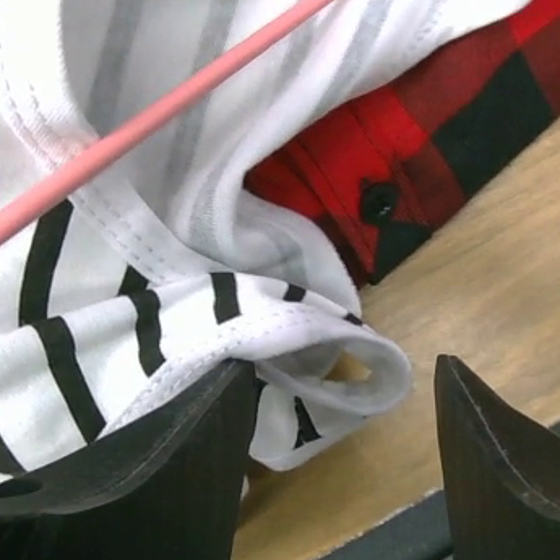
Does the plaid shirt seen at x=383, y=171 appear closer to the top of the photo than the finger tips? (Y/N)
Y.
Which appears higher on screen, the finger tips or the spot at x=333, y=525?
The finger tips.
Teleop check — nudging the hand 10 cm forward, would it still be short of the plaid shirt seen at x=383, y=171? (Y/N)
N.
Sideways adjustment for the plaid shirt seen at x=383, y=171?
1.0 cm right.
